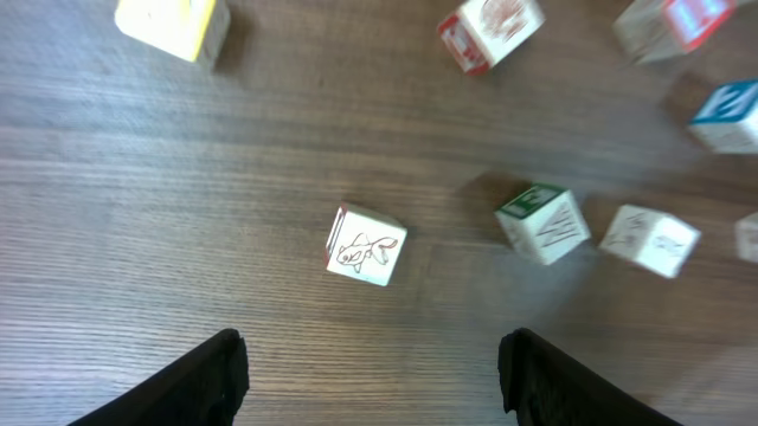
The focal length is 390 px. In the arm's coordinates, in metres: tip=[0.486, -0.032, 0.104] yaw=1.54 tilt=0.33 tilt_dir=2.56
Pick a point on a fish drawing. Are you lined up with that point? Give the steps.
Fish drawing: pixel (364, 249)
Where the gripper would land: (345, 256)
Error right in the image ≈ 0.009 m
Error up in the image ≈ 0.003 m
Image right, in the arm's axes = (cos(yaw), sin(yaw)) = (cos(1.54), sin(1.54)) = (0.031, 1.000)
Image up, in the arm's axes = (-sin(yaw), cos(yaw)) = (-1.000, 0.031)
Move = error right × image right + error up × image up = 0.009 × (0.031, 1.000) + 0.003 × (-1.000, 0.031) = (-0.003, 0.009) m
New position = tip + move = (0.486, -0.032) + (-0.003, 0.009) = (0.483, -0.023) m
Length of the move = √((-0.003)² + 0.009²) = 0.009 m
Lined up (within 0.02 m)? 0.009 < 0.02, so yes
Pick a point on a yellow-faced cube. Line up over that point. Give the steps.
Yellow-faced cube: pixel (180, 25)
Where the gripper would land: (345, 256)
Error right in the image ≈ -0.063 m
Error up in the image ≈ 0.096 m
Image right, in the arm's axes = (cos(yaw), sin(yaw)) = (cos(1.54), sin(1.54)) = (0.031, 1.000)
Image up, in the arm's axes = (-sin(yaw), cos(yaw)) = (-1.000, 0.031)
Move = error right × image right + error up × image up = -0.063 × (0.031, 1.000) + 0.096 × (-1.000, 0.031) = (-0.098, -0.060) m
New position = tip + move = (0.486, -0.032) + (-0.098, -0.060) = (0.388, -0.092) m
Length of the move = √((-0.098)² + (-0.060)²) = 0.115 m
Already lined up (within 0.02 m)? 0.115 ≥ 0.02, so no
